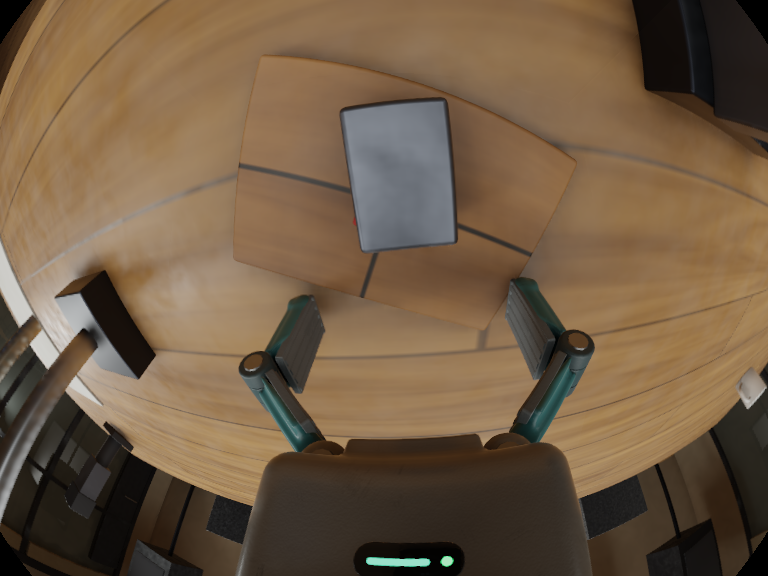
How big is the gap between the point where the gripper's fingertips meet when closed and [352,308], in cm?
3.5

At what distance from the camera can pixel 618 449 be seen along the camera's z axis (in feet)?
1.015

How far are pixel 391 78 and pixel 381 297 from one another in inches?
3.82

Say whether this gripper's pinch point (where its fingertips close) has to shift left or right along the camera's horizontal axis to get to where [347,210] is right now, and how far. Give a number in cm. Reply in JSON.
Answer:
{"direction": "left", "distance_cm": 2.9}

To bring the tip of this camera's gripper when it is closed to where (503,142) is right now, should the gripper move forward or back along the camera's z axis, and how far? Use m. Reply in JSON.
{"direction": "back", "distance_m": 0.046}

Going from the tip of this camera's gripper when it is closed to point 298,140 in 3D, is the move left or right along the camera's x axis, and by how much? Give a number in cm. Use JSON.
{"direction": "left", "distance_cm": 4.8}

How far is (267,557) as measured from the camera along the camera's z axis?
1.19 inches

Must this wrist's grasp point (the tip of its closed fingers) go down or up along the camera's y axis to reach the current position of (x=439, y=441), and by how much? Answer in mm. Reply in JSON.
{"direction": "down", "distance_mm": 26}

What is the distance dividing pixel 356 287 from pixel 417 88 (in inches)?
3.59

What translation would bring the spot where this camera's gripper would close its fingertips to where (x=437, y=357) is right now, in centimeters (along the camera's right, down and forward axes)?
(2.0, 3.5, 3.3)

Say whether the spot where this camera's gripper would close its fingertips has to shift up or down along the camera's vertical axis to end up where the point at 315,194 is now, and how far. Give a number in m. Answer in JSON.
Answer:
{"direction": "up", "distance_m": 0.047}

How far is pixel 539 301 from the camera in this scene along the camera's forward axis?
10.3cm

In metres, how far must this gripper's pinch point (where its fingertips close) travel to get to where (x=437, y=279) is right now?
0.019

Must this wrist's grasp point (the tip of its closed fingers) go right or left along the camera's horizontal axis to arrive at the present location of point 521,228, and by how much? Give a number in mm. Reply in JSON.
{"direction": "right", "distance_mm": 46}

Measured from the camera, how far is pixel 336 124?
0.090 metres

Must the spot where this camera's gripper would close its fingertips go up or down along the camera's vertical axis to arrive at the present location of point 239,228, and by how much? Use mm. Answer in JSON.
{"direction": "up", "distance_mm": 37}

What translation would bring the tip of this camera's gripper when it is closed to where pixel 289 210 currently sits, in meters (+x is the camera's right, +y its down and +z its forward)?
(-0.055, -0.042, -0.025)

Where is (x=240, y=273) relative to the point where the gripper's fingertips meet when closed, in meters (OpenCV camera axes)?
(-0.096, -0.017, 0.006)

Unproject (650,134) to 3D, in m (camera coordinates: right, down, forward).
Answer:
(0.141, -0.081, 0.078)

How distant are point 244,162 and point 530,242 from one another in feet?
0.431
